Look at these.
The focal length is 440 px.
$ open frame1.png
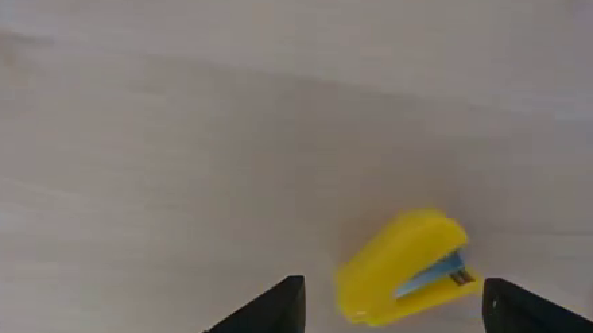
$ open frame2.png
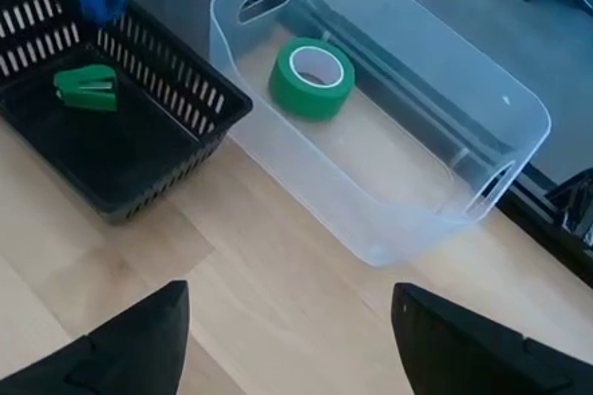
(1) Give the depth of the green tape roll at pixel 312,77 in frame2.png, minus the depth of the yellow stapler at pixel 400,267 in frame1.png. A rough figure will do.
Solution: 0.23 m
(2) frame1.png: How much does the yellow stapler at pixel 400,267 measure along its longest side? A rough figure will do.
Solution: 0.04 m
